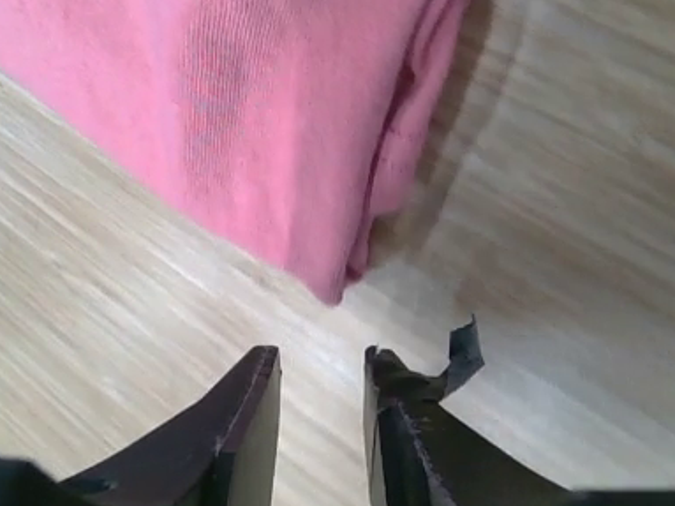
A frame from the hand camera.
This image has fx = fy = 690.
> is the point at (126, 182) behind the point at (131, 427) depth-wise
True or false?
False.
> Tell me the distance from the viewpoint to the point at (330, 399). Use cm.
18.9
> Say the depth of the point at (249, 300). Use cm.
19.2
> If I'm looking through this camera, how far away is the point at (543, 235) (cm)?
12.8
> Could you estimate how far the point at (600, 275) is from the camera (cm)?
12.5
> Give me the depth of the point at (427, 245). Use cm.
14.6
